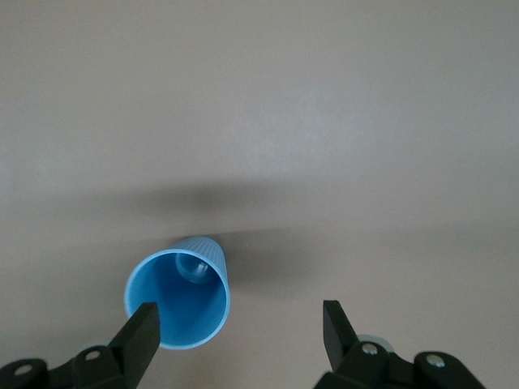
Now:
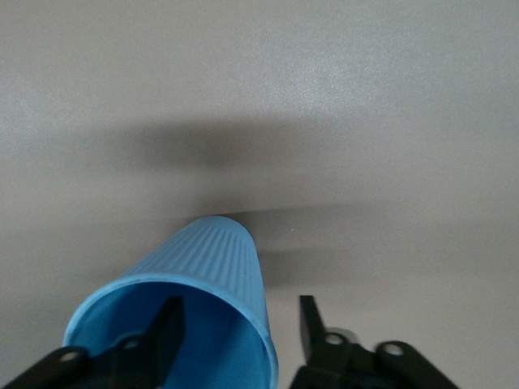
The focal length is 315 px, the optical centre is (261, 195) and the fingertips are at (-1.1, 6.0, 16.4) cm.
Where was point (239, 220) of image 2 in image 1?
[214, 238]
